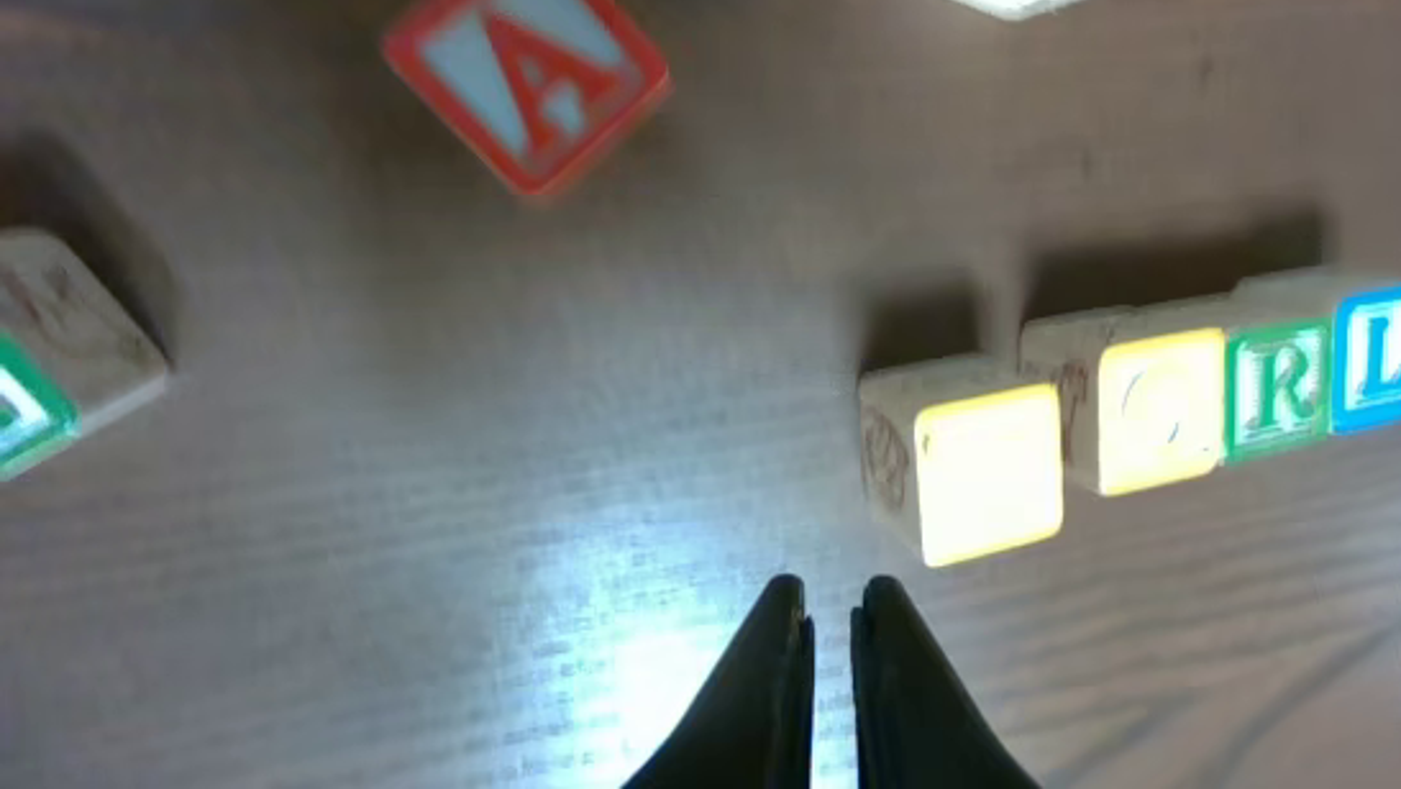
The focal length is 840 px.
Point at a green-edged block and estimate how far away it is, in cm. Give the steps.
Position in the image: (1276, 357)
Opposite edges: (1278, 326), (1278, 452)
Apparent size = 452 − 326 = 126 px
Actual size ≈ 2.7 cm
Distance = focal length × actual size ÷ apparent size = 840 × 2.7 ÷ 126 = 18.0 cm
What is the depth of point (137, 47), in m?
0.130
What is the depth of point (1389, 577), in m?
0.241
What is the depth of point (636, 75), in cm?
12.5
